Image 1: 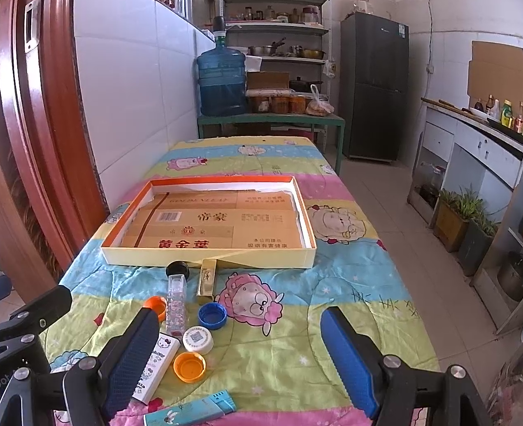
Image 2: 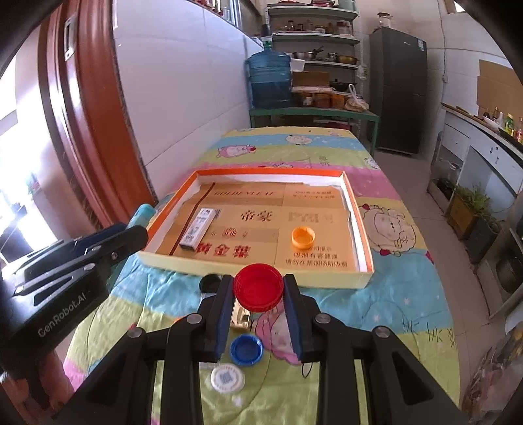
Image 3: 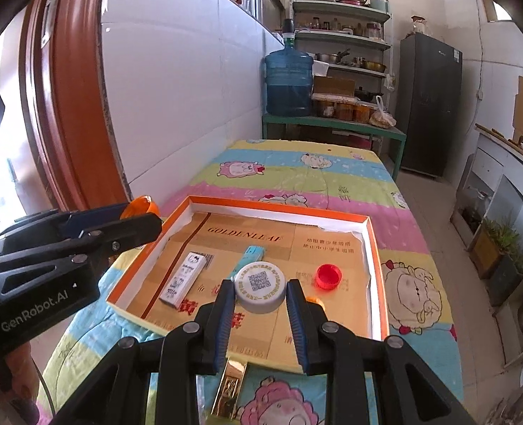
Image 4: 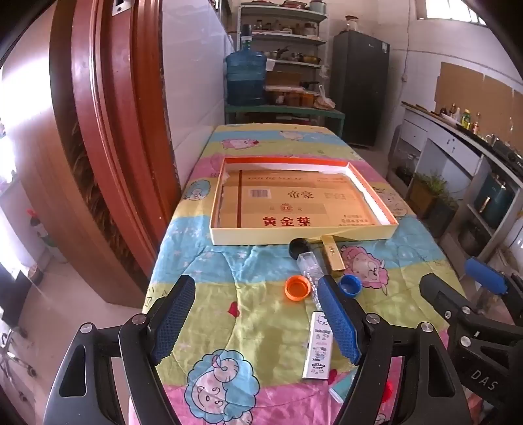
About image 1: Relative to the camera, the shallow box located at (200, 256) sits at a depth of 12 inches.
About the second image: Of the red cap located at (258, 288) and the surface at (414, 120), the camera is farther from the surface at (414, 120).
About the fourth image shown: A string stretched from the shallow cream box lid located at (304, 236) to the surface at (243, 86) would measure 48 inches.
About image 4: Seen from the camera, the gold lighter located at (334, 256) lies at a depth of 10 inches.
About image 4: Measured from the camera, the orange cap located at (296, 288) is 9 inches away.
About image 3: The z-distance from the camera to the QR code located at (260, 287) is 5 inches.
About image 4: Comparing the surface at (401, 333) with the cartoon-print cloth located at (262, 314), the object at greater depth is the cartoon-print cloth located at (262, 314).
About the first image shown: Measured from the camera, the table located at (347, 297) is 11 inches away.
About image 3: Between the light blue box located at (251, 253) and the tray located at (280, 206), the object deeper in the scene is the tray.
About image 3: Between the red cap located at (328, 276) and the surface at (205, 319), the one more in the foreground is the surface at (205, 319).
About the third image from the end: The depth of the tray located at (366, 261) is 8 inches.
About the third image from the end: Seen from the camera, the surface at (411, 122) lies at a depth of 59 inches.
